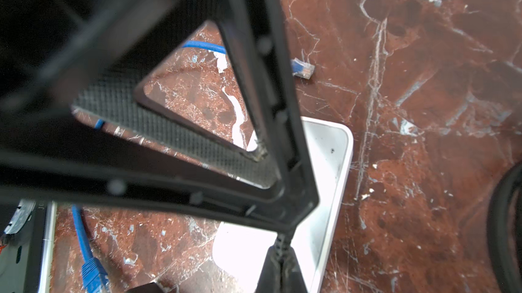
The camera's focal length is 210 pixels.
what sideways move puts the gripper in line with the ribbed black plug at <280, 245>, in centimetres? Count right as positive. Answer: 0.2
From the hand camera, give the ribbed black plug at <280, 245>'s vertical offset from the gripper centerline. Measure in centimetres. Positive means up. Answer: 1.0
